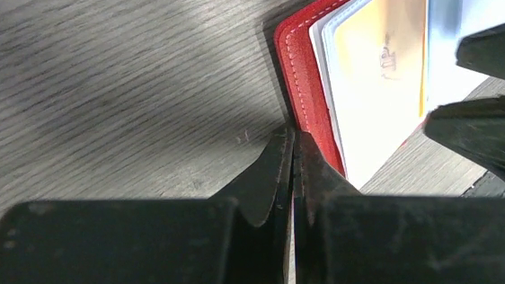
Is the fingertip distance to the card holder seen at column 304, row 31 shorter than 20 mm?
nope
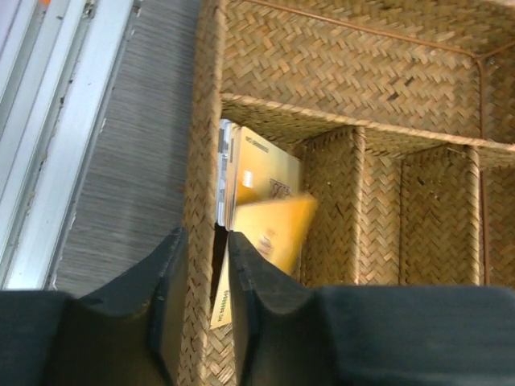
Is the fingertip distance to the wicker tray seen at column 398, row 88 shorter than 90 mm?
nope
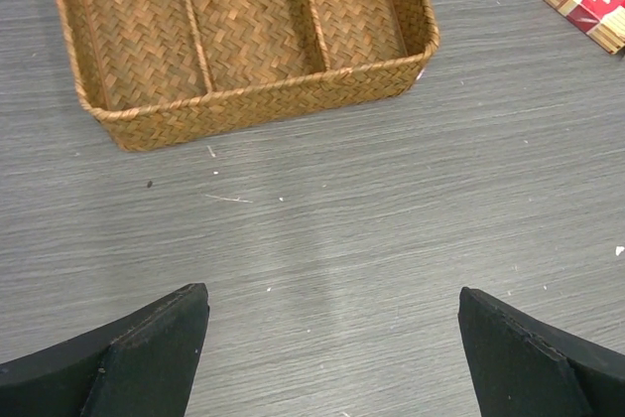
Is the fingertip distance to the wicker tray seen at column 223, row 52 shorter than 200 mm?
nope
